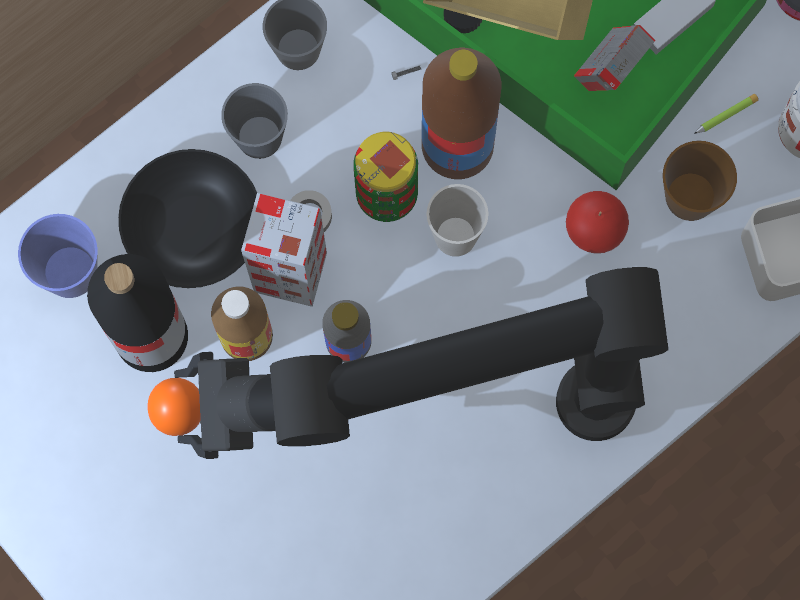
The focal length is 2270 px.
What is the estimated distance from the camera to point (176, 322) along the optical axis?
101.48 inches

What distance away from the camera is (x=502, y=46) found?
2.775 metres

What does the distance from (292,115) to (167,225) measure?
0.203 metres

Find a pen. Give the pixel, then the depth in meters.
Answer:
(727, 113), 2.748 meters

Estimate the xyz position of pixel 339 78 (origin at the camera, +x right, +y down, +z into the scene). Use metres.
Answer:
(-0.074, -0.270, 2.771)

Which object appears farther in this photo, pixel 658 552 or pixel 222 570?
pixel 658 552

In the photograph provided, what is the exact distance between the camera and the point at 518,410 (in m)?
2.681

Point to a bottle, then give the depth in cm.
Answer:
[460,112], 250.3 cm

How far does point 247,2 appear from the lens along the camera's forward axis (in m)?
3.599

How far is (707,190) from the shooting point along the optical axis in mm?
2734

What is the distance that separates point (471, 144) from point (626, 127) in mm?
246

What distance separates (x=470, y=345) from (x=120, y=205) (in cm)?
67.0

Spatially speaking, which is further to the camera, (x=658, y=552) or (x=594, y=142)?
(x=658, y=552)

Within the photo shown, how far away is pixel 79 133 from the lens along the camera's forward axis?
3553mm

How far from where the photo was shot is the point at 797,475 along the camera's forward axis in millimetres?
3432

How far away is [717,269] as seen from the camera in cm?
271.7

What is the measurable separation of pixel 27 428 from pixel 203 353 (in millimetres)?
393

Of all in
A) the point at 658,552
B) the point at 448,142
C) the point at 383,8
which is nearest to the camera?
the point at 448,142

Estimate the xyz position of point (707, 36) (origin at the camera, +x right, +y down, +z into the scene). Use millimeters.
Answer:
(376, -322, 2777)
